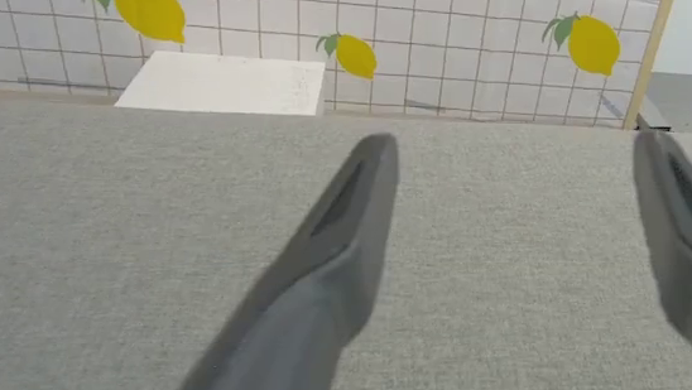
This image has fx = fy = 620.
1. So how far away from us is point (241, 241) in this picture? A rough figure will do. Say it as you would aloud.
eleven inches
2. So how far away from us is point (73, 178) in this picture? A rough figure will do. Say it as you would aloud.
twelve inches
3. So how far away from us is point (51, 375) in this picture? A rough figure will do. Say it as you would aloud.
nine inches
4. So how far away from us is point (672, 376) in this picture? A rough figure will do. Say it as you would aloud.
eight inches
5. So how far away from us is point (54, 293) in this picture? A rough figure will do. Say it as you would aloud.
ten inches
